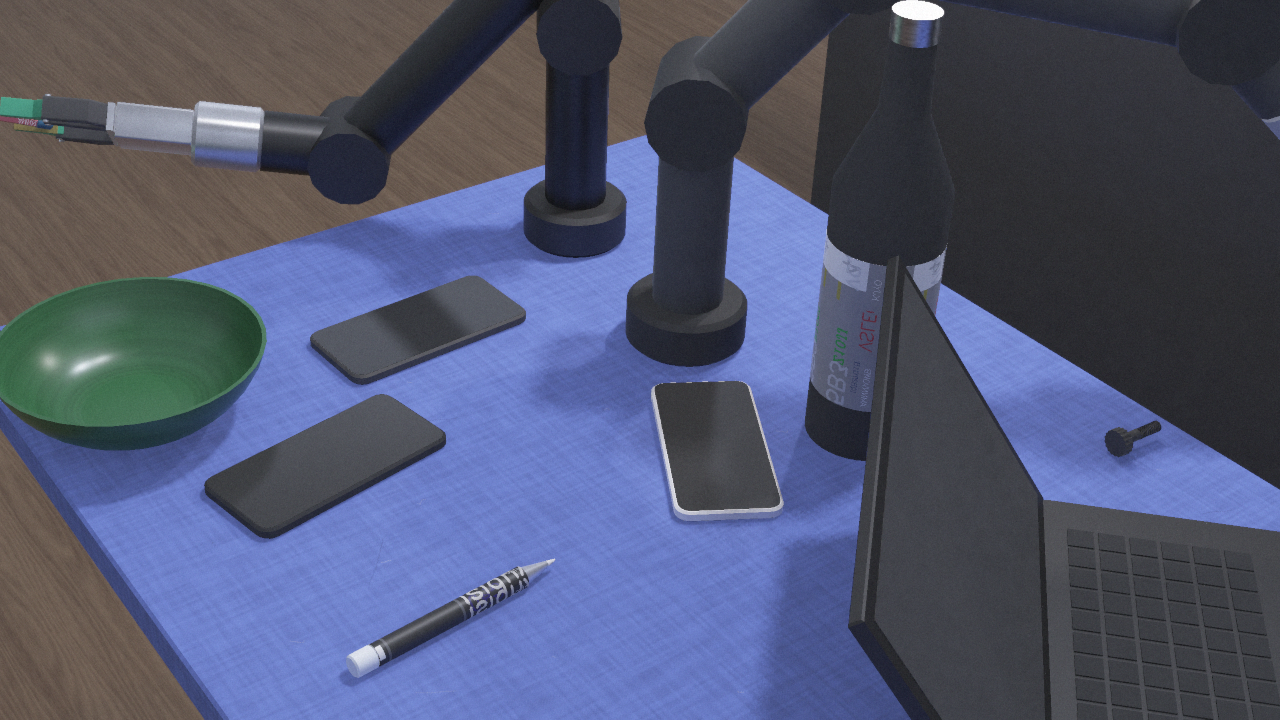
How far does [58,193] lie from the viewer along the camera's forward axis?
2.76 meters

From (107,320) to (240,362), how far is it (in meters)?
0.11

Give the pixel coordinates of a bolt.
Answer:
(1125, 439)

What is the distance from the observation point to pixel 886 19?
1.53m

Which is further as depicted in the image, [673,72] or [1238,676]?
[673,72]

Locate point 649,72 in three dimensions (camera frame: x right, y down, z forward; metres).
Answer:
(0.019, -0.562, 3.256)

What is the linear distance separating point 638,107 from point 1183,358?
6.132ft

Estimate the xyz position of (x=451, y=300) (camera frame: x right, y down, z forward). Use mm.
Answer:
(-140, -44, 1238)

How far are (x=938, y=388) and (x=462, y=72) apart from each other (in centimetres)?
49.1

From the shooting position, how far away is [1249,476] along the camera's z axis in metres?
1.11

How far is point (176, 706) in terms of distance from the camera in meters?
1.82

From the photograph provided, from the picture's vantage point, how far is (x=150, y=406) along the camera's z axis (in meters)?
1.12

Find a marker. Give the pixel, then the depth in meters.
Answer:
(442, 619), 0.947 meters

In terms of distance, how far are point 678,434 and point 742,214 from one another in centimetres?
32.8

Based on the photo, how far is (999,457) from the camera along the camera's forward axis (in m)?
1.01

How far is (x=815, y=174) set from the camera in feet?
5.52

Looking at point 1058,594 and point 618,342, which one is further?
point 618,342

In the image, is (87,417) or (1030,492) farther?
(87,417)

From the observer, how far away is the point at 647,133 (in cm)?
109.8
